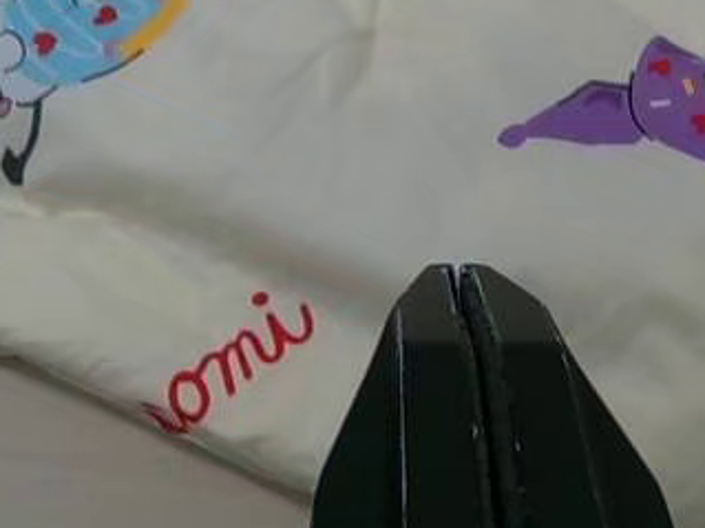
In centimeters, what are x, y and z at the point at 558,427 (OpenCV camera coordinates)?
(1.8, 1.4, 7.8)

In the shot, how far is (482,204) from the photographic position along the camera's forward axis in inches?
13.13

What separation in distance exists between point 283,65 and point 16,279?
0.498ft

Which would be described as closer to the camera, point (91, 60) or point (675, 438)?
point (675, 438)

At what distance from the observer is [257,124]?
385mm

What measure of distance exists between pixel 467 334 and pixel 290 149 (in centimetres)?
29.2

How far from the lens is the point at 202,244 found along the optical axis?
15.13 inches

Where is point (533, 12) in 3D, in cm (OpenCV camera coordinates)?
(7.8, -10.8, 37.8)

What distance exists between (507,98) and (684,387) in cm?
13.0

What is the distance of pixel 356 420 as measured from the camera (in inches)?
3.38

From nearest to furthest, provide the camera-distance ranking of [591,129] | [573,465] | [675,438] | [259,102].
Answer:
[573,465] → [675,438] → [591,129] → [259,102]

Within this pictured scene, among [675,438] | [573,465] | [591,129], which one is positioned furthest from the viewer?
[591,129]

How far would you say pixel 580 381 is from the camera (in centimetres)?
8.4

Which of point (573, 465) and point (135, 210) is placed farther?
point (135, 210)

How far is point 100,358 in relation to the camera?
0.38m

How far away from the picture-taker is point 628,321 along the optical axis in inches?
11.95

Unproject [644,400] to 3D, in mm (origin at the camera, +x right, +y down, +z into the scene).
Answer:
(97, 45, 300)

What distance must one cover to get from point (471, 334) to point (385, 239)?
25.3 cm

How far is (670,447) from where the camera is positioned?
11.70 inches

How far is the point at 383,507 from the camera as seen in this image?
0.247ft

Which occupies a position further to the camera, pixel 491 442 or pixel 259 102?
pixel 259 102

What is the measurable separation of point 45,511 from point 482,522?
374mm

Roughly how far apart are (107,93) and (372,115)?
12.9cm
